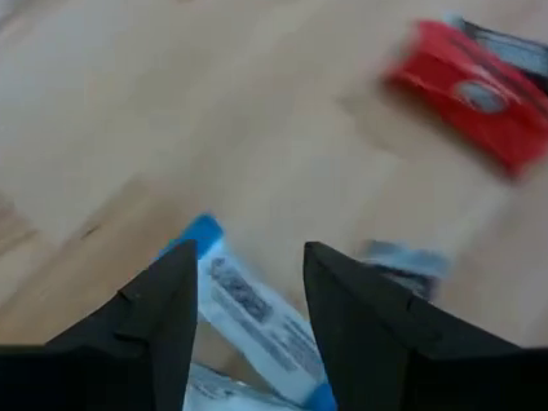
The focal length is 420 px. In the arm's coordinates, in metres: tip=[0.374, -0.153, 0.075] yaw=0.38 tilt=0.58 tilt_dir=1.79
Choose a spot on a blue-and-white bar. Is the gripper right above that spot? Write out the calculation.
Blue-and-white bar: at (252, 318)
Where the gripper would land: (224, 268)
Gap right in the image ≈ 0.011 m
Gap up in the image ≈ -0.019 m
Image right, in the arm's axes = (cos(yaw), sin(yaw)) = (cos(0.38), sin(0.38)) = (0.929, 0.371)
Image up, in the arm's axes = (-sin(yaw), cos(yaw)) = (-0.371, 0.929)
Move = gap right × image right + gap up × image up = 0.011 × (0.929, 0.371) + (-0.019) × (-0.371, 0.929) = (0.017, -0.014) m
Target = tip + move = (0.374, -0.153) + (0.017, -0.014) = (0.391, -0.167) m
Length of the move = √(0.017² + (-0.014)²) = 0.022 m
Lined up (within 0.02 m)? 0.022 ≥ 0.02, so no
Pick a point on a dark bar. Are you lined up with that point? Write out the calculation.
Dark bar: at (405, 261)
Where the gripper would land: (224, 268)
Gap right in the image ≈ 0.077 m
Gap up in the image ≈ 0.002 m
Image right, in the arm's axes = (cos(yaw), sin(yaw)) = (cos(0.38), sin(0.38)) = (0.929, 0.371)
Image up, in the arm's axes = (-sin(yaw), cos(yaw)) = (-0.371, 0.929)
Move = gap right × image right + gap up × image up = 0.077 × (0.929, 0.371) + 0.002 × (-0.371, 0.929) = (0.071, 0.030) m
Target = tip + move = (0.374, -0.153) + (0.071, 0.030) = (0.445, -0.123) m
Length of the move = √(0.071² + 0.030²) = 0.077 m
Lined up (within 0.02 m)? 0.077 ≥ 0.02, so no
